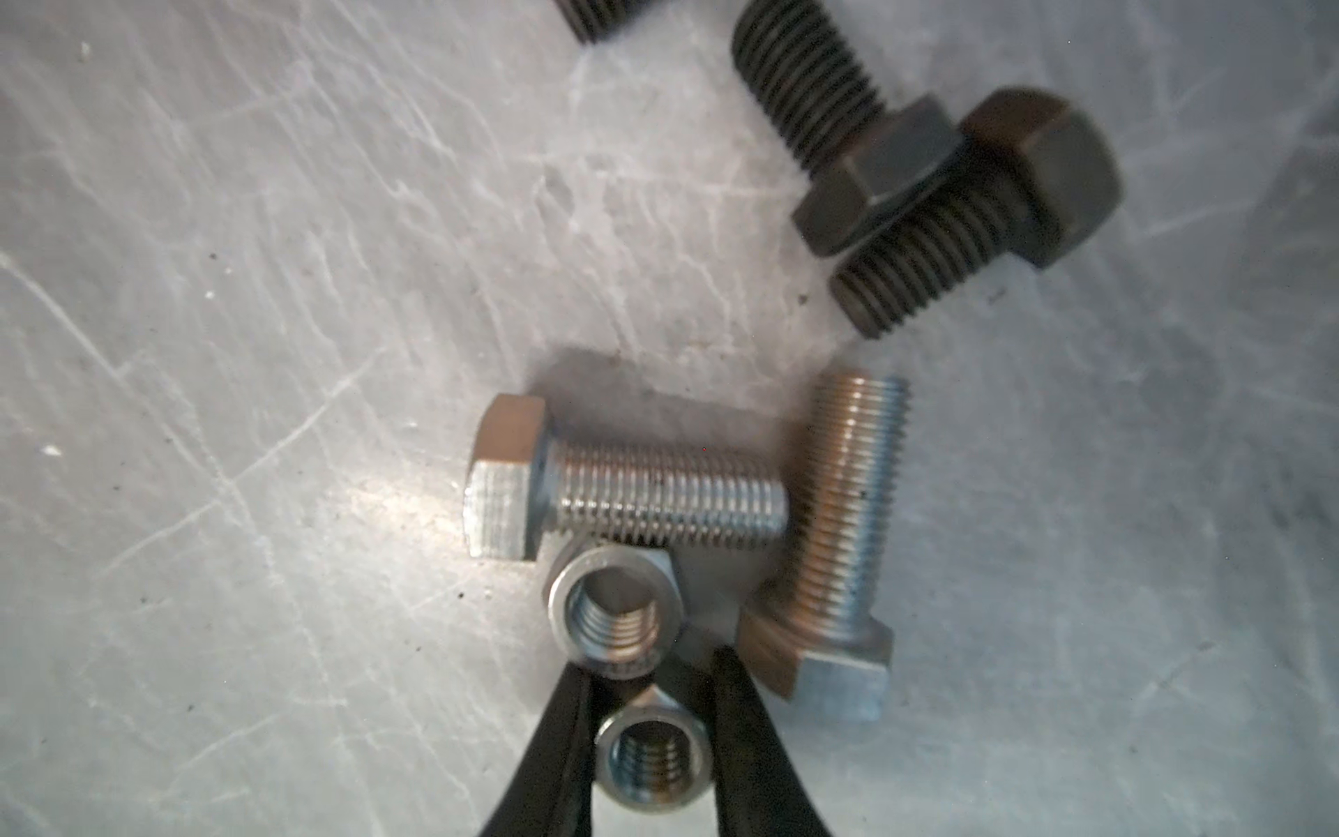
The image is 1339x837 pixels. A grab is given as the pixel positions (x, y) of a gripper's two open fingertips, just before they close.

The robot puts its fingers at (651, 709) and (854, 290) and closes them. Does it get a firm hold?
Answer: No

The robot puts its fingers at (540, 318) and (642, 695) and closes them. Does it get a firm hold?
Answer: Yes

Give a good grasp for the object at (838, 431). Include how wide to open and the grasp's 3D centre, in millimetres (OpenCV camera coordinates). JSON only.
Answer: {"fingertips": [[460, 513], [929, 516]], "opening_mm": 84, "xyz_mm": [6, 18, 85]}

